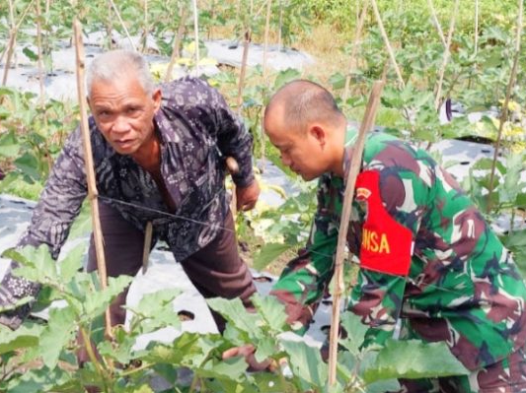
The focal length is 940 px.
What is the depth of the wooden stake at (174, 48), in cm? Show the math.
Edges: (185, 6), (166, 81)
Real span: about 19.7 cm
Span in pixels = sqrt((185 - 166)^2 + (81 - 6)^2) = 77 px
Depth = focal length * real span / span in pixels = 940 * 19.7 / 77 = 240.5 cm
